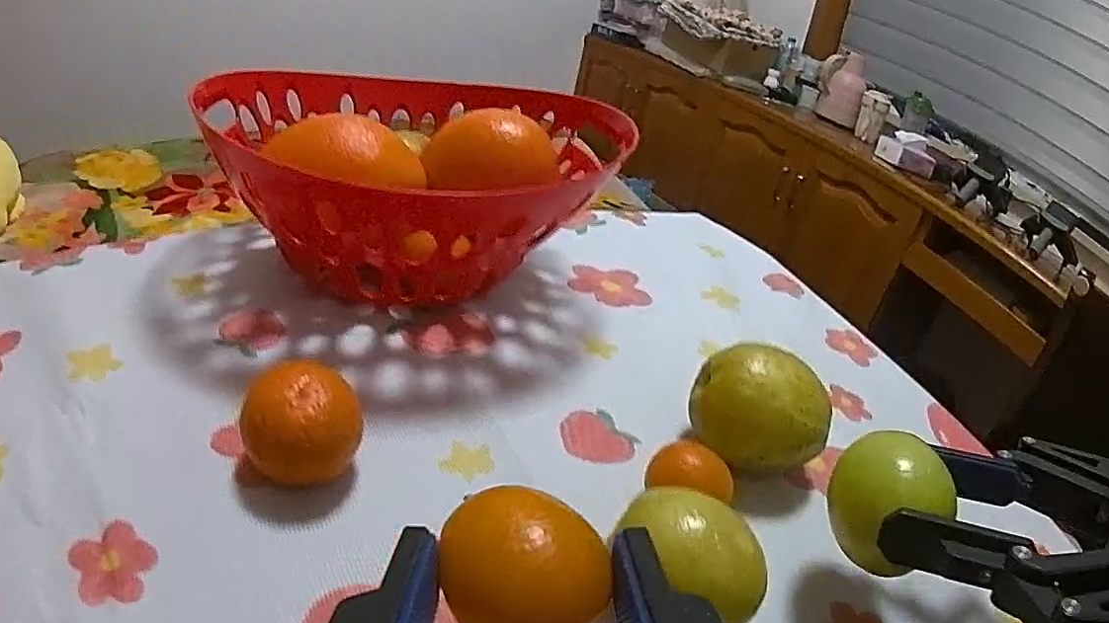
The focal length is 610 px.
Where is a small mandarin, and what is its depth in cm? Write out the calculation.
Location: (688, 470)
Endpoints: (651, 460), (733, 477)
Size in the image = √((733 - 651)² + (477 - 460)²) = 84 px
Actual size ≈ 3.3 cm
Distance from the camera = focal length × actual size / size in the image = 610 × 3.3 / 84 = 24.0 cm
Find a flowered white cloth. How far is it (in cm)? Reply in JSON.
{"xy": [41, 521], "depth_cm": 16.6}
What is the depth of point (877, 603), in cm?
21.8
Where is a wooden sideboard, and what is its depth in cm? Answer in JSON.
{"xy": [832, 205], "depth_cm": 137.5}
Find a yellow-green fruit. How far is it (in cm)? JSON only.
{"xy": [709, 556], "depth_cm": 16.9}
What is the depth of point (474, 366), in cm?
29.2
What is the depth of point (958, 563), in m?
0.15
